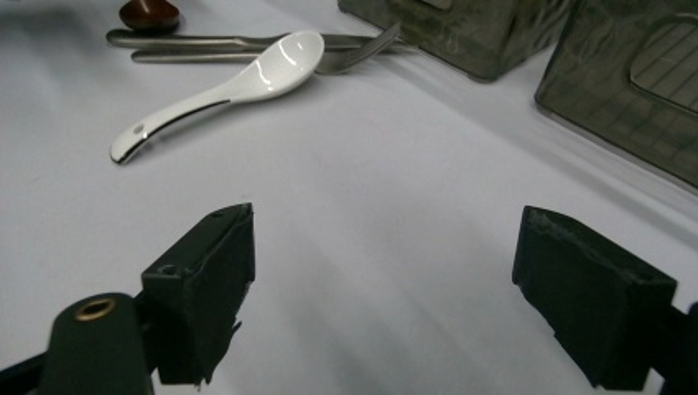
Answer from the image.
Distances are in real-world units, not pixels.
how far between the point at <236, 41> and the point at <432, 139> ~15.9 cm
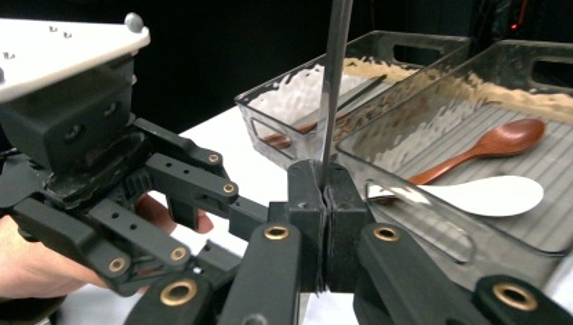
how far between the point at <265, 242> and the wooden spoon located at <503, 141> ~31.5 cm
